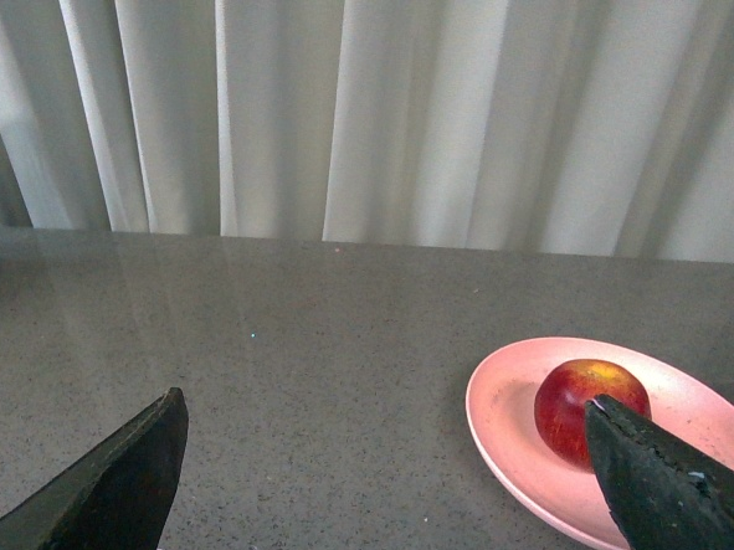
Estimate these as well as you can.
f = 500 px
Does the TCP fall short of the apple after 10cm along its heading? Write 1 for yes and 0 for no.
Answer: 1
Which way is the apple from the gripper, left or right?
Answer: right
